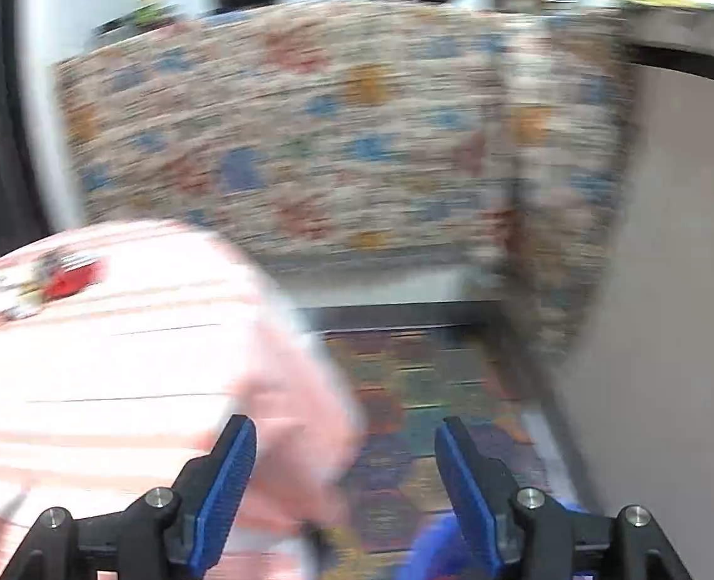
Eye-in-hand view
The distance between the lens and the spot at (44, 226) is 749mm.
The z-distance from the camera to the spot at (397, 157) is 807mm.
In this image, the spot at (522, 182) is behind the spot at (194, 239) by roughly 278mm.
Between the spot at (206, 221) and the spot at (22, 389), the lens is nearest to the spot at (22, 389).
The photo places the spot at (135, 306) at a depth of 335mm.
